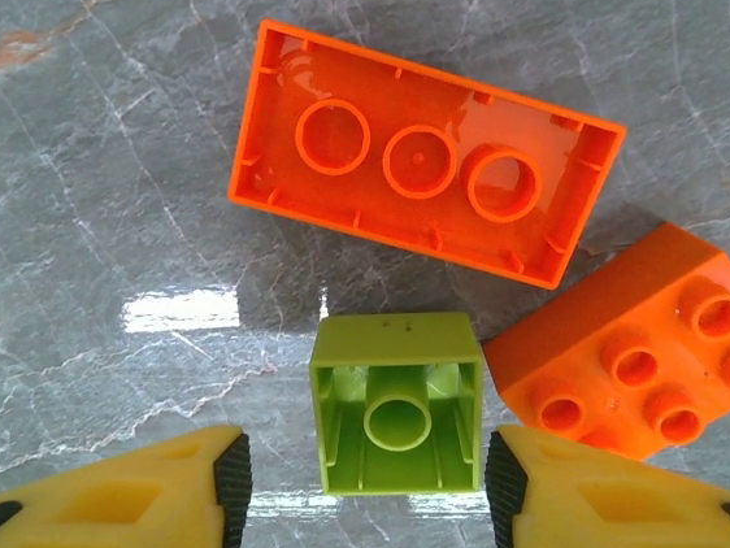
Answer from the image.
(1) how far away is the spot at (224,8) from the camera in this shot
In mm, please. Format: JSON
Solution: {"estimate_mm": 92}
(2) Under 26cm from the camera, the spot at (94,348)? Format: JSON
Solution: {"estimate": true}
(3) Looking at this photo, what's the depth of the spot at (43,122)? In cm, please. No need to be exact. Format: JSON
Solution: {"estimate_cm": 10}
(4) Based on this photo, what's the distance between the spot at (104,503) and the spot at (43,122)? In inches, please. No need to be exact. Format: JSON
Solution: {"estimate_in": 3}
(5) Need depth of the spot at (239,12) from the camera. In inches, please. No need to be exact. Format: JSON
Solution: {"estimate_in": 4}
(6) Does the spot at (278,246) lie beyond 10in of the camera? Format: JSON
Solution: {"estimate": false}
